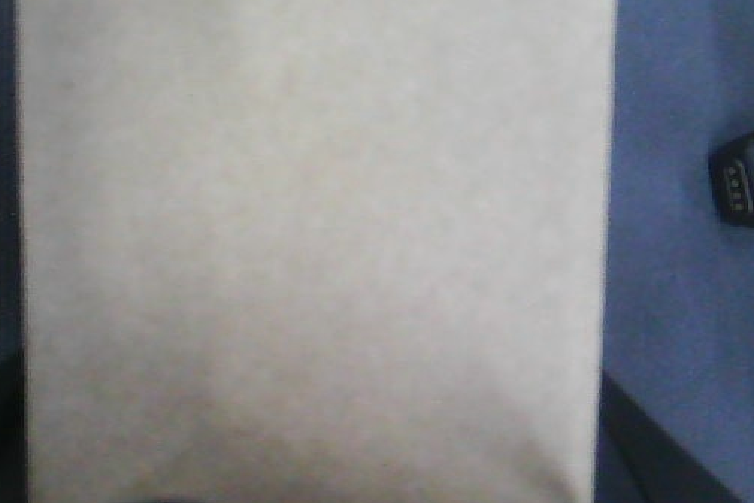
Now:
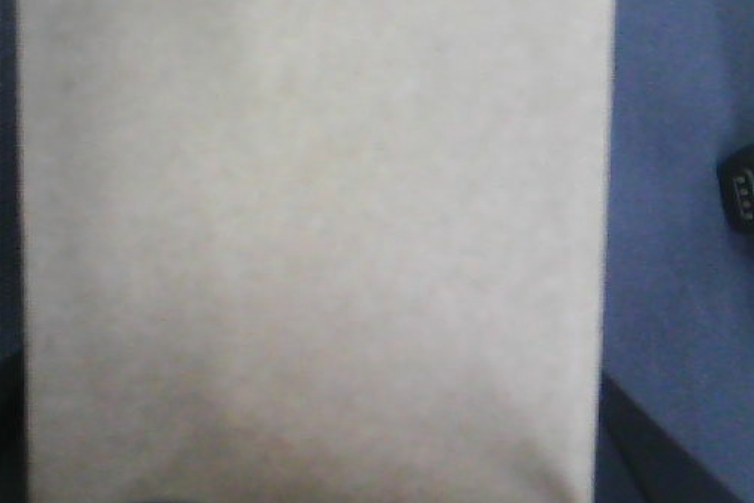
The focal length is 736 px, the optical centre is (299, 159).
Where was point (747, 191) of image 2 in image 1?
[737, 183]
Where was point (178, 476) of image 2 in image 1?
moved
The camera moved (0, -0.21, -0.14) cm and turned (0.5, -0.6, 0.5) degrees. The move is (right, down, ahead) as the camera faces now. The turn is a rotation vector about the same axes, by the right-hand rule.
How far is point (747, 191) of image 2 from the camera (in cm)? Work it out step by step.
In image 1: (737, 183)
Lens distortion: small
Corrected for the turn = (737, 183) rotated by (-0.5, 0.6, -0.5) degrees = (748, 186)
Disparity in y = 186 - 191 = -5 px, too small to triangulate
Depth ≈ 31.2 cm
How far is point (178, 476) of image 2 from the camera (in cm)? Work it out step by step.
In image 1: it moved, so can't triangulate
Depth ≈ 7.1 cm
